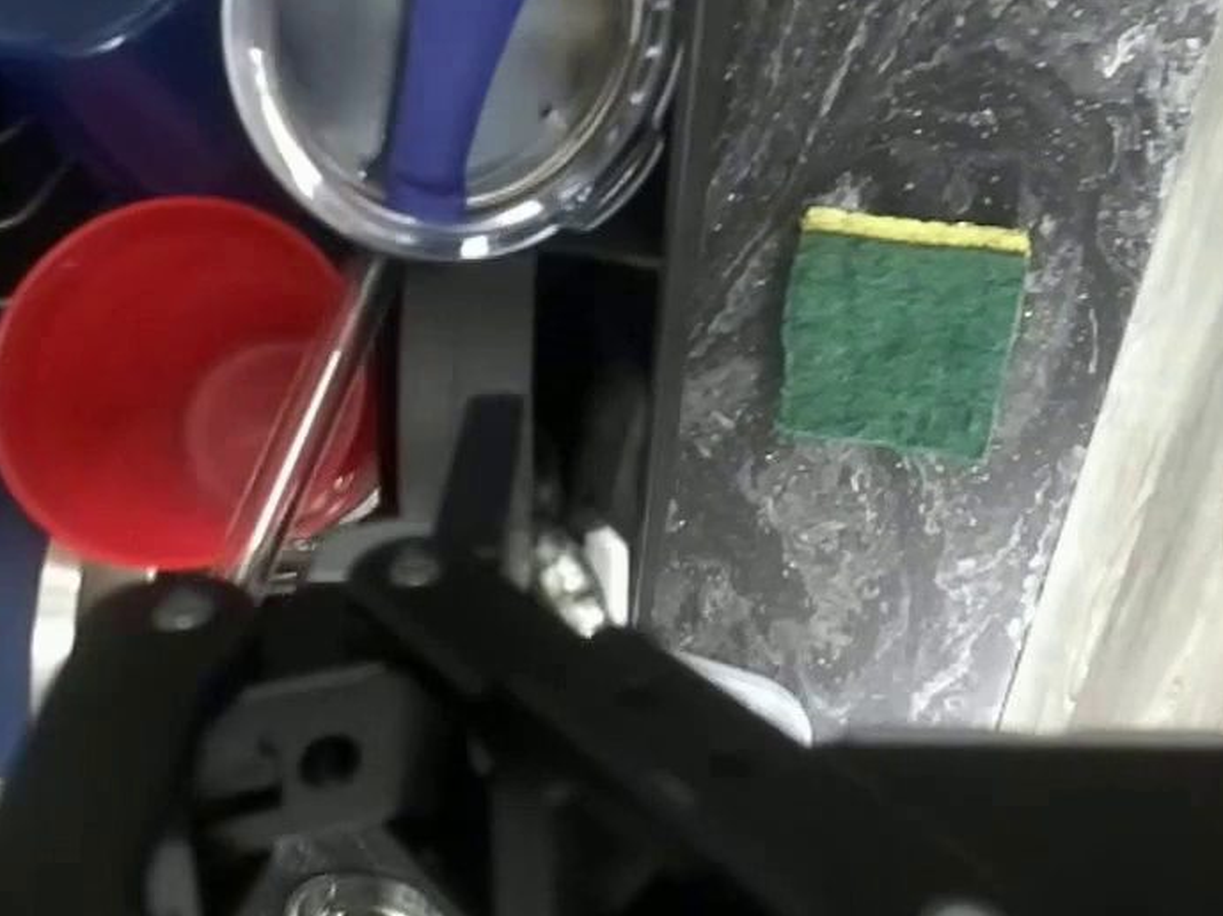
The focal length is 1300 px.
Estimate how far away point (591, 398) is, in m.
0.247
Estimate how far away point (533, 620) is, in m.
0.105
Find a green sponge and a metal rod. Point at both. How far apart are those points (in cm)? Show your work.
Green sponge: at (904, 345), depth: about 41.6 cm
Metal rod: at (306, 432), depth: about 24.0 cm
Offset across the image: about 14.5 cm
Depth offset = 41.6 - 24.0 = 17.6 cm
Total distance = sqrt(offset across the image^2 + depth offset^2) = sqrt(14.5^2 + 17.6^2) = 22.8 cm
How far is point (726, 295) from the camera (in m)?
0.434
